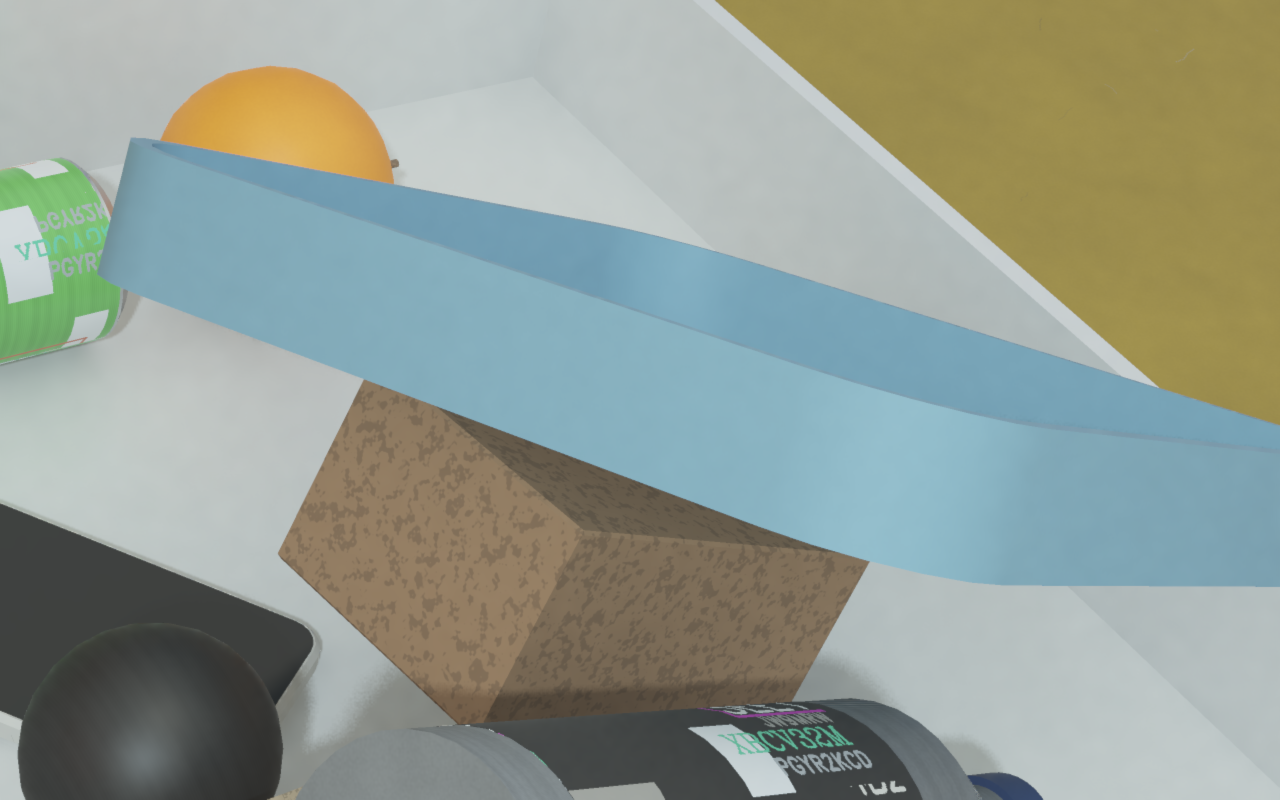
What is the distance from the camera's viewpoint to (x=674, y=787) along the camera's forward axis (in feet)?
1.735

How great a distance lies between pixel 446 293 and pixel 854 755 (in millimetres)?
126

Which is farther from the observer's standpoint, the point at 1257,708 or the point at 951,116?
the point at 951,116

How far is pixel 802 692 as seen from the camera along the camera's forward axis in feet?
2.538

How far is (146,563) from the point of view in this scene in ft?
2.444

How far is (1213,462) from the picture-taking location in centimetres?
60.4

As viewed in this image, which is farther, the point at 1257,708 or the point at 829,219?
the point at 829,219

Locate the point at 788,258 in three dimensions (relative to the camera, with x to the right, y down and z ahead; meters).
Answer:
(0.047, -0.045, 0.900)

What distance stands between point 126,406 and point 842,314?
0.670 feet

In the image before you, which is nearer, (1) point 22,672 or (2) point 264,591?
(1) point 22,672

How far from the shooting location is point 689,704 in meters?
0.655

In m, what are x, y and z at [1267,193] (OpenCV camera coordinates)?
(0.230, -0.076, 1.040)

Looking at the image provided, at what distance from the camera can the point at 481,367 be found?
0.570 metres

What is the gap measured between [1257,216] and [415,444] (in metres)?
0.493

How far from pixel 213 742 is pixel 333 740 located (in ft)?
0.417

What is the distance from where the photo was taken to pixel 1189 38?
112.0 centimetres

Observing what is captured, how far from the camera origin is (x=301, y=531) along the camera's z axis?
25.23 inches
